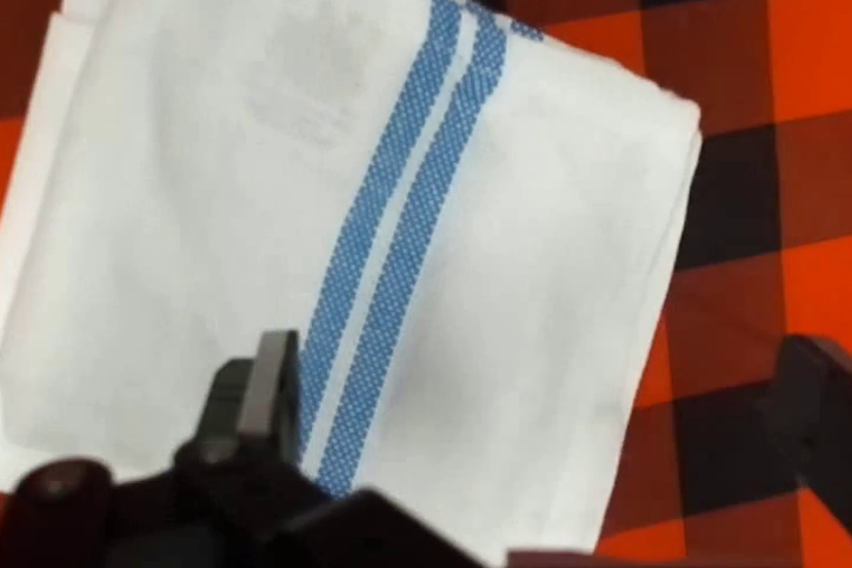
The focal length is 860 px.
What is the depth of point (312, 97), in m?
0.218
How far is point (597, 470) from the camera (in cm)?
24.5
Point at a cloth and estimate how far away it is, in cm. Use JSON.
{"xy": [360, 168], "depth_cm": 22.3}
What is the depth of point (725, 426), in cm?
28.3
